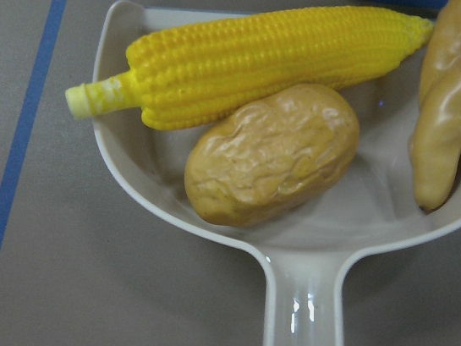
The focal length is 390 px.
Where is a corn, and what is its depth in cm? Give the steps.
Location: (194, 72)
Edges: (239, 17), (257, 98)
Span in the image = sqrt((257 - 239)**2 + (98 - 17)**2) = 83 px
True span ~ 3.8 cm
Depth = focal length * true span / span in the image = 390 * 3.8 / 83 = 17.9 cm
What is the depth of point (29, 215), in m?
0.230
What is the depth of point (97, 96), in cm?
17.6
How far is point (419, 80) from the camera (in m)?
0.216
